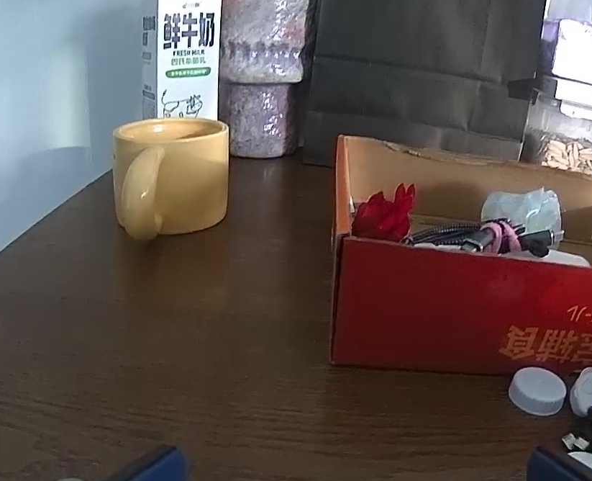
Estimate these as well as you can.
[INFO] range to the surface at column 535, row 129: 59.3cm
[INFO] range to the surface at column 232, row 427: 22.7cm
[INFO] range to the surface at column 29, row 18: 72.0cm
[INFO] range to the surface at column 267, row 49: 58.9cm
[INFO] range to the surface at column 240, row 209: 48.2cm
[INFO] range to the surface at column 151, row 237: 38.7cm
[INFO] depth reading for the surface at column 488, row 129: 59.7cm
